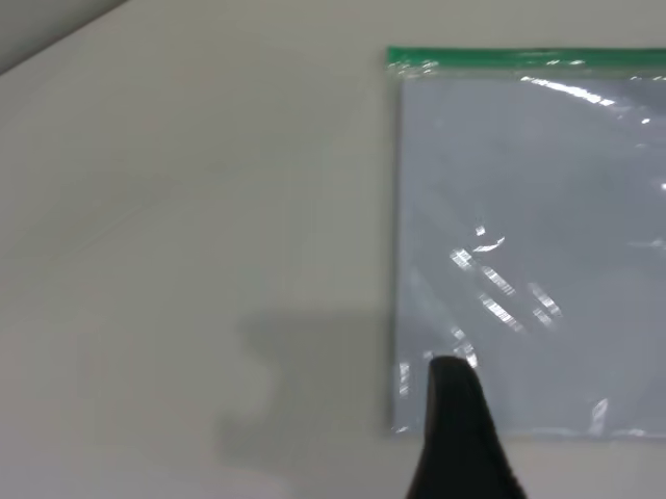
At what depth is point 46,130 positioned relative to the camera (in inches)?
16.26

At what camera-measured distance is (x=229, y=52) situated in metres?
0.419

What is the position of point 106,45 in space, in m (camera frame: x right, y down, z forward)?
(-0.153, -0.140, 0.423)

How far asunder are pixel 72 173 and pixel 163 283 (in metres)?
0.094

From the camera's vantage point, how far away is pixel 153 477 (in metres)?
0.376

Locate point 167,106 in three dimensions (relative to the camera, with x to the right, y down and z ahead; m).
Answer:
(-0.112, -0.097, 0.414)

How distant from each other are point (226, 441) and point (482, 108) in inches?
10.19

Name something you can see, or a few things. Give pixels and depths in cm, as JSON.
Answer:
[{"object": "bag", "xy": [531, 238], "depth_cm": 39.0}, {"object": "zipper", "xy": [520, 56], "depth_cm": 40.3}]

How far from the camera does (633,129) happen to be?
39.2 centimetres

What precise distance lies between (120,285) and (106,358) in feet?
0.146

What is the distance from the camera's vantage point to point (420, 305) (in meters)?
0.387

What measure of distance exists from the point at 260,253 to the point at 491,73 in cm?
18.5

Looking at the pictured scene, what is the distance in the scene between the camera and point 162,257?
396 mm

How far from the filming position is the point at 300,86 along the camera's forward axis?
1.356 ft

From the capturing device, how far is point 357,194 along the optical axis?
400 mm
